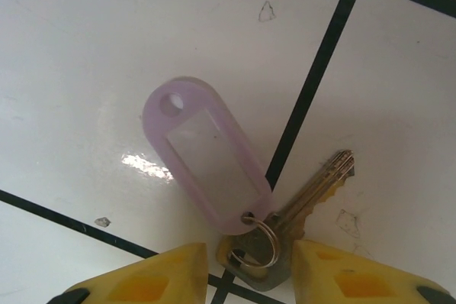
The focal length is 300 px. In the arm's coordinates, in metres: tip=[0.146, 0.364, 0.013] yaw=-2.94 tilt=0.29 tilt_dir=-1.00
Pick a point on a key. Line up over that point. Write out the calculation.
Key: at (287, 222)
Going straight down, the gripper lands at: (251, 252)
Offset right in the picture ~ 0.010 m
Offset up in the picture ~ 0.010 m
Picture right, in the arm's axes = (cos(yaw), sin(yaw)) = (cos(-2.94), sin(-2.94)) = (-0.980, -0.200)
Picture up, in the arm's axes = (-sin(yaw), cos(yaw)) = (0.200, -0.980)
Move = offset right * picture right + offset up * picture up = 0.010 * (-0.980, -0.200) + 0.010 * (0.200, -0.980) = (-0.008, -0.012) m
New position = tip + move = (0.146, 0.364) + (-0.008, -0.012) = (0.138, 0.352) m
Length of the move = sqrt((-0.008)**2 + (-0.012)**2) = 0.014 m
Already lined up (within 0.02 m)? 0.014 < 0.02, so yes
